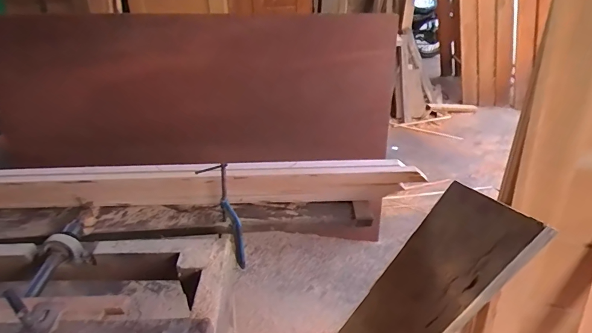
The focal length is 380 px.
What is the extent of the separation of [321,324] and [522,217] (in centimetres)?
106.4

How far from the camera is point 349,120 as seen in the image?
2207 mm

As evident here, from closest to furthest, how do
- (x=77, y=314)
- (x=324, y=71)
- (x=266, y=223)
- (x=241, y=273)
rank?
(x=77, y=314) → (x=266, y=223) → (x=241, y=273) → (x=324, y=71)

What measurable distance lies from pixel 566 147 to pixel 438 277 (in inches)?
17.22

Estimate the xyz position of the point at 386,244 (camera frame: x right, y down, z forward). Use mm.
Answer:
(485, 423, 2089)

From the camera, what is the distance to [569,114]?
2.797 feet

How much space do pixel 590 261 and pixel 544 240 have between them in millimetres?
233

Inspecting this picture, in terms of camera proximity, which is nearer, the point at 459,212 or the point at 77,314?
the point at 77,314

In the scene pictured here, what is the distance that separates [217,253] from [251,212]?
22.0 cm

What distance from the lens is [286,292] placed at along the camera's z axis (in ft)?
6.05

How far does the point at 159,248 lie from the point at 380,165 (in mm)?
716

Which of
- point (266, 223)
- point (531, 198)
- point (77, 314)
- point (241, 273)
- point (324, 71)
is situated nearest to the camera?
point (77, 314)

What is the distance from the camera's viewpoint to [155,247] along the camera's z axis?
1.09 meters

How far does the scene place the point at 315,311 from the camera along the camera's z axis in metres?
1.75

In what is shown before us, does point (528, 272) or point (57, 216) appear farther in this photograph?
point (57, 216)

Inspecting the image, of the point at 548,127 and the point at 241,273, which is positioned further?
the point at 241,273

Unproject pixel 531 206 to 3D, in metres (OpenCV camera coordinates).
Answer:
(0.565, 0.097, 0.952)

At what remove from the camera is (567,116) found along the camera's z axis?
855 millimetres

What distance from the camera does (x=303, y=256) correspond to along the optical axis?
2032 mm

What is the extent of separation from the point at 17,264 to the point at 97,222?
0.25 m

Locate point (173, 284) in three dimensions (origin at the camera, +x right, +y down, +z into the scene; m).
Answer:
(-0.605, 0.582, 1.852)

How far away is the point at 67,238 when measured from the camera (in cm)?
110.2

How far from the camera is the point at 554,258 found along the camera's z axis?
1.00 m
